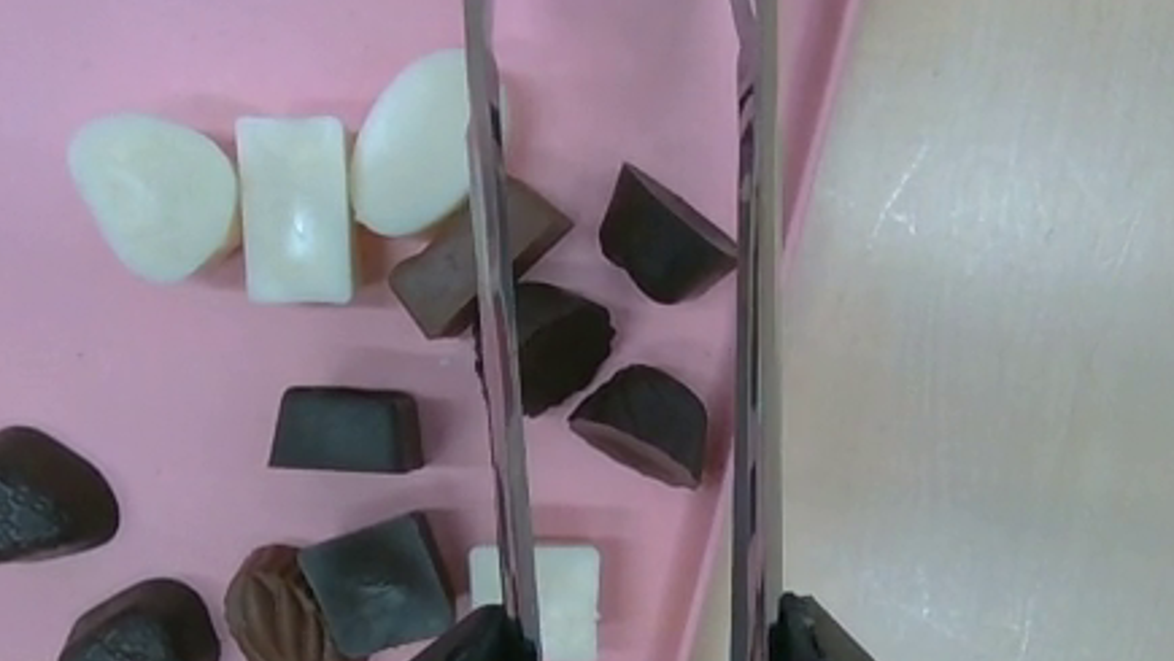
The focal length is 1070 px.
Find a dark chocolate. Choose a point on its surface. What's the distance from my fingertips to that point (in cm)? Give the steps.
Where the fingertips would meet: at (647, 626), depth ≈ 14.9 cm
Dark chocolate: at (17, 500), depth ≈ 22.1 cm
Ahead = object depth − fingertip depth = 22.1 − 14.9 = 7.2 cm
Right of the fingertips ≈ -13.4 cm
Down from the fingertips ≈ -1.7 cm
Straight-line distance = √(ahead² + right² + down²) = √(7.2² + (-13.4)² + (-1.7)²) = 15.3 cm
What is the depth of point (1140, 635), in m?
0.247
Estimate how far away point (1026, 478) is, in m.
0.238
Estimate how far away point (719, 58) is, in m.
0.219
